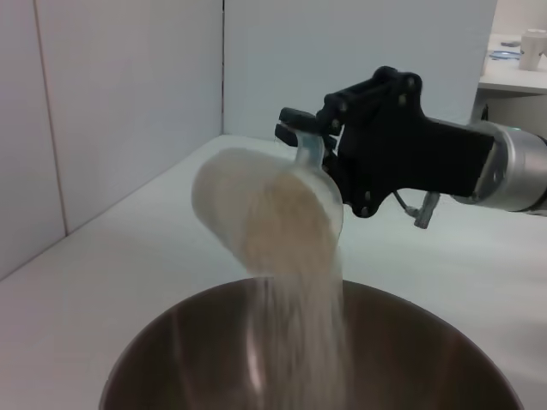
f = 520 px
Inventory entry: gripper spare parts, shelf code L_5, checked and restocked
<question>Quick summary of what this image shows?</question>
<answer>A black robot gripper tips a small cup by its handle, pouring pale grains into a large dark round container on a white surface.</answer>
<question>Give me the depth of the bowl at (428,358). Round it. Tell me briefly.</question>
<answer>The camera is 34cm from the bowl at (428,358).</answer>
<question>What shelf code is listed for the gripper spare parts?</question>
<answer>L_5</answer>
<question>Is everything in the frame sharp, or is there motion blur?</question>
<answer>Some motion blur near the center</answer>
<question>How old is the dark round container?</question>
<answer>Can't tell from the photo</answer>
